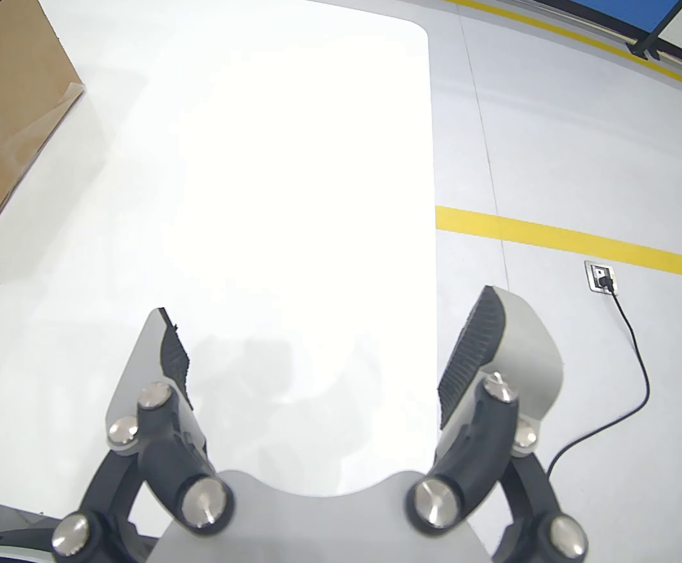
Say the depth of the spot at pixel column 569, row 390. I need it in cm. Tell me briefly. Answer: I'd say 83.9 centimeters.
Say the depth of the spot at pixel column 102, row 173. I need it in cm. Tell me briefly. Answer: I'd say 25.8 centimeters.
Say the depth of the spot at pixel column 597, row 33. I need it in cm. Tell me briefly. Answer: I'd say 173.5 centimeters.
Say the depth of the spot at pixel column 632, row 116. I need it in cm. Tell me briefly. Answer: I'd say 142.6 centimeters.
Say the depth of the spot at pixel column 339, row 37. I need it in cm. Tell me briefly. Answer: I'd say 36.8 centimeters.
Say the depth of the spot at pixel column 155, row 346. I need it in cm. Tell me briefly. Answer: I'd say 9.8 centimeters.
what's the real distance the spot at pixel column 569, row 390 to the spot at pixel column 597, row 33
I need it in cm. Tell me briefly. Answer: 225.3 centimeters
